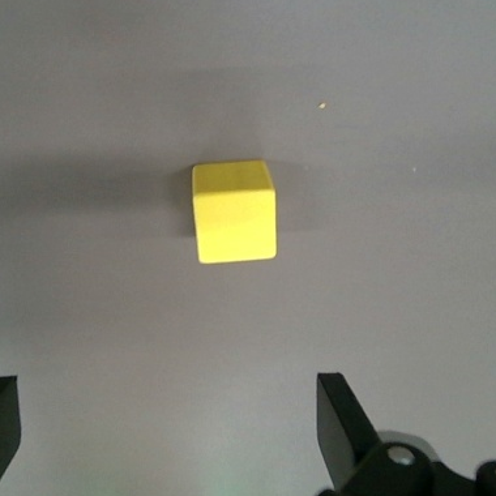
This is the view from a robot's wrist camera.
Q: How wide is the yellow block where the fingers would close on it? I need it in m. Return JSON.
A: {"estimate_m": 0.048}
Q: What distance is the yellow block from the camera at? I need it in m. Return JSON.
A: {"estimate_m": 0.301}
